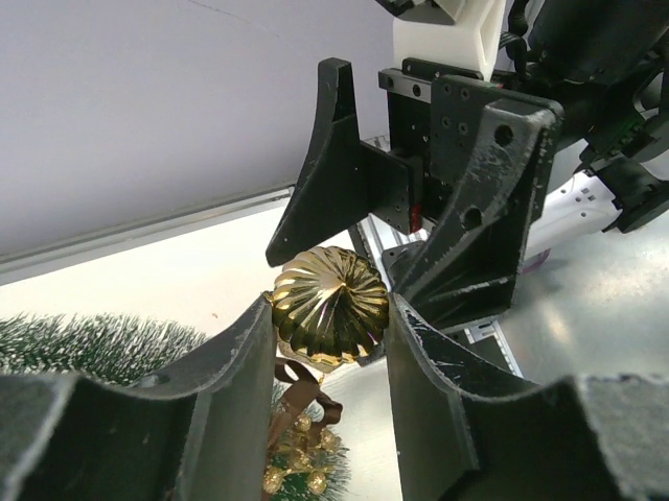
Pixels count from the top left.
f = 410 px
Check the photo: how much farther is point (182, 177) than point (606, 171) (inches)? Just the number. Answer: 8.2
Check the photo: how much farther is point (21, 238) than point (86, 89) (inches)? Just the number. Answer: 7.0
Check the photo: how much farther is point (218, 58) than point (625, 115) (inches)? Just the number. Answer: 10.5
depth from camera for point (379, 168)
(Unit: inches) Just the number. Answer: 9.6
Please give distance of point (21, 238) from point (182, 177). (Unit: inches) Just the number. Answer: 11.4
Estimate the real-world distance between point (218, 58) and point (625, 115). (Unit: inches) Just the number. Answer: 17.4
